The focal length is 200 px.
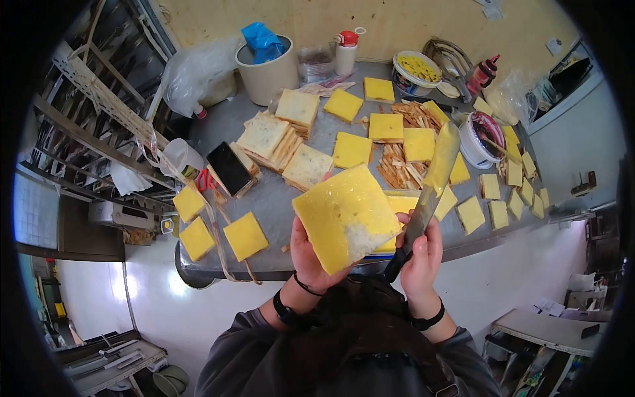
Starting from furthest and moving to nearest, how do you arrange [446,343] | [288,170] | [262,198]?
[262,198] > [288,170] > [446,343]

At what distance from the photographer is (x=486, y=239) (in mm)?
559

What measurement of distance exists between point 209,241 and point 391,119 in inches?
27.34

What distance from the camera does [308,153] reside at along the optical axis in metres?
0.540

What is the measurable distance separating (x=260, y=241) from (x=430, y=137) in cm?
60.3

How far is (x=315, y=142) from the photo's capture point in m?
0.622

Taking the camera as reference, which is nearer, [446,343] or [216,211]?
[446,343]

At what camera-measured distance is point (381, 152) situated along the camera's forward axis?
61.9 cm

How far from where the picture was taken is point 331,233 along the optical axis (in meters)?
0.248

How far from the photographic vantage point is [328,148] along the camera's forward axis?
24.11 inches

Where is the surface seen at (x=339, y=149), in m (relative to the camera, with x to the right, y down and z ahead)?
(0.050, -0.163, 0.594)

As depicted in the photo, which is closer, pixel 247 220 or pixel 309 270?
pixel 309 270

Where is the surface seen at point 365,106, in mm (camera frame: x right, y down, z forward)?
(153, -350, 660)

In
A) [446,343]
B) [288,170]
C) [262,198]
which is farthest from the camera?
[262,198]

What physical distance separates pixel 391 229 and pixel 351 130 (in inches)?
18.74

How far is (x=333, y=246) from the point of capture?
9.64 inches

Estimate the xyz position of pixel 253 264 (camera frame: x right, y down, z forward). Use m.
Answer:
(-0.199, 0.173, 0.546)

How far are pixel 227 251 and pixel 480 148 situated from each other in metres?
0.898

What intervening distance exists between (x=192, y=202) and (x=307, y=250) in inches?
19.27

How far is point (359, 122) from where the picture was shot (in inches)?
24.99

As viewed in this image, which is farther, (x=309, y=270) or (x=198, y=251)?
(x=198, y=251)

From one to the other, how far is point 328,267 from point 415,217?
125mm

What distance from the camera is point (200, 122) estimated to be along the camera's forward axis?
2.126 feet
